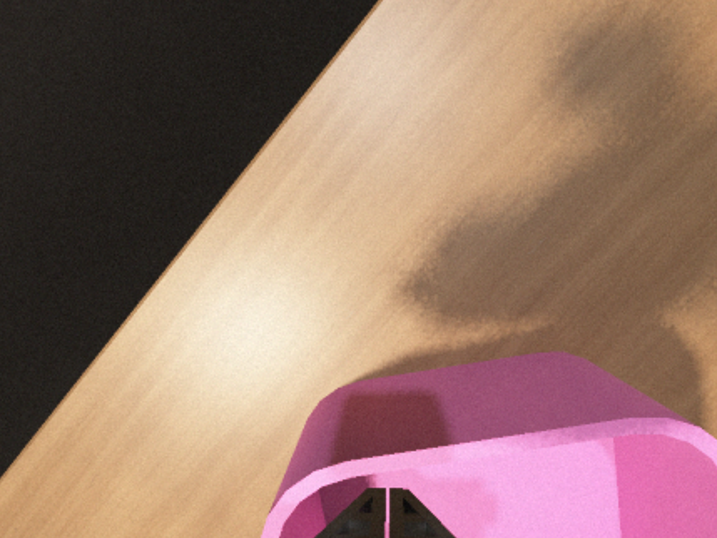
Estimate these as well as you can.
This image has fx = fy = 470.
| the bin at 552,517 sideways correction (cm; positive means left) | -7.9 |
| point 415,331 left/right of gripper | right |
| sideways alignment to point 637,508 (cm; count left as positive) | -11.0 |
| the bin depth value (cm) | 22.9 |
